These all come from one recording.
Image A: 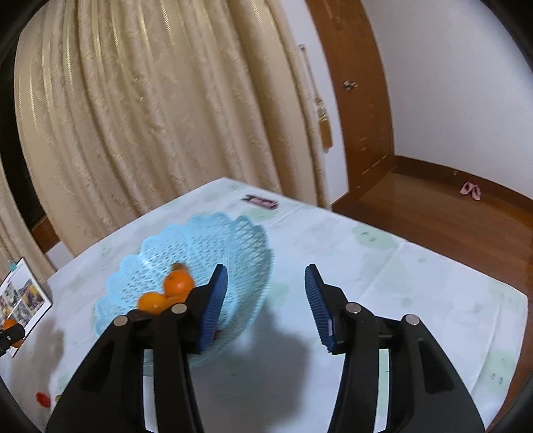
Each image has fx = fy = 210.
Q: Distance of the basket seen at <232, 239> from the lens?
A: 25.0 cm
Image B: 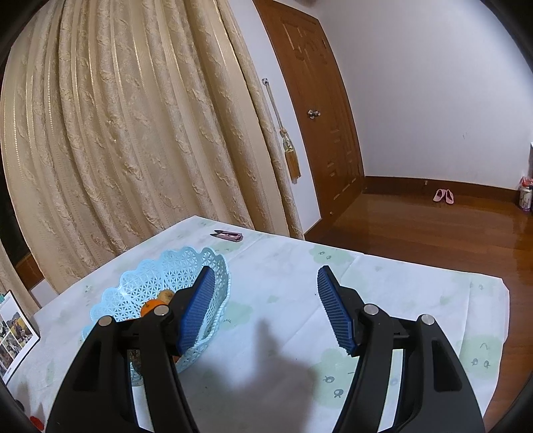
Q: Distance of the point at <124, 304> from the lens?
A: 22.9 cm
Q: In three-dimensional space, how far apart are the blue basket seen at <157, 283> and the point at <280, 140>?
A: 111.1 cm
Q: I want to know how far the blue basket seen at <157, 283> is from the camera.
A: 26.8 cm
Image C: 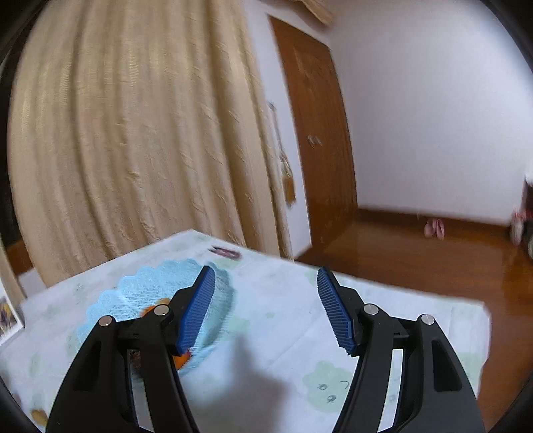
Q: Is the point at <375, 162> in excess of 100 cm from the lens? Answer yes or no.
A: Yes
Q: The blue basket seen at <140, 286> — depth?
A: 26.1 cm
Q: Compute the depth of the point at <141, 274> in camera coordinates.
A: 26.8 cm
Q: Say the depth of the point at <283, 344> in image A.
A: 15.1 cm
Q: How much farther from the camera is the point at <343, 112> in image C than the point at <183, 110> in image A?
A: 126.0 cm
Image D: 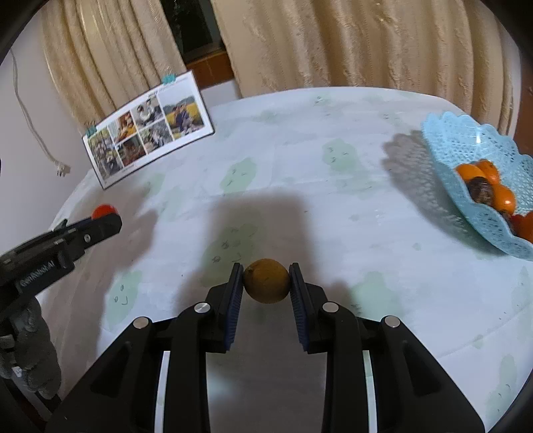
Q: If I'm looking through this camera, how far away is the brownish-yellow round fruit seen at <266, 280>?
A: 10.5 cm
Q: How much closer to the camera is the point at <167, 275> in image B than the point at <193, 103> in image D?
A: 5.8 cm
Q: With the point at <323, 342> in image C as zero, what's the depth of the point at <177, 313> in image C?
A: -10.0 cm
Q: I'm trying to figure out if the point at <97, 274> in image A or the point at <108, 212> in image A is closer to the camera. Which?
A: The point at <97, 274> in image A
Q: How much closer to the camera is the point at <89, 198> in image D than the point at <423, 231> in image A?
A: 77.3 cm
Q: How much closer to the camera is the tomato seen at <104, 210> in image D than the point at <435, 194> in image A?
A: 127.7 cm
